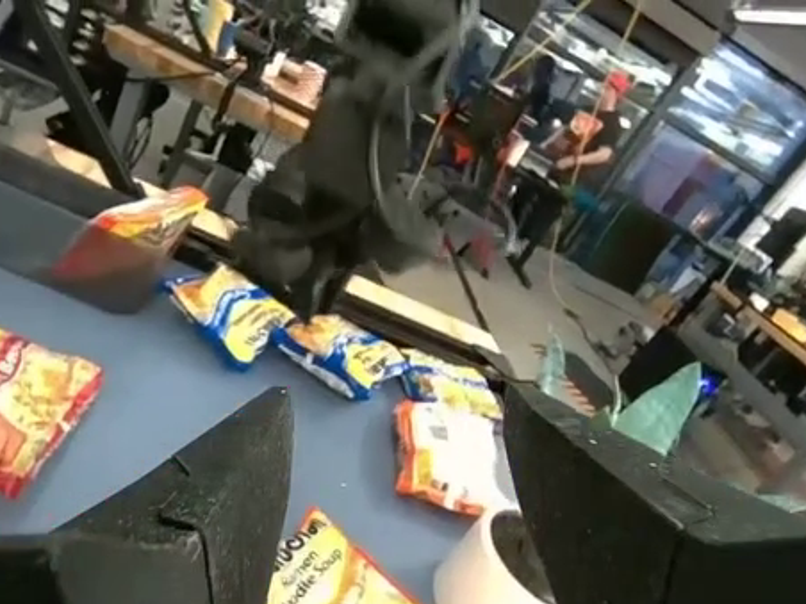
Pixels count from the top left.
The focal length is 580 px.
If you stretched a string from the orange-red packet at column 336, row 599 straight to the grey bin at column 24, row 205, how long would it be? Report lengths in centimetres. Just the number.
40.2

Does the yellow-and-blue noodle packet at column 336, row 350 measure wider than 19 cm across?
no

